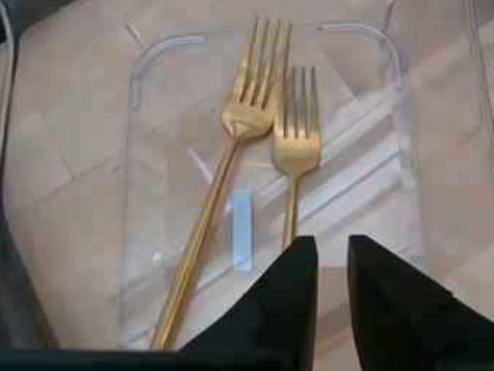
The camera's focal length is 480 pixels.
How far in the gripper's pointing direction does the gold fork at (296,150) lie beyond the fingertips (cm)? 13.0 cm forward.
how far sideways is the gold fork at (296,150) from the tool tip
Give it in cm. Approximately 0.5 cm left.
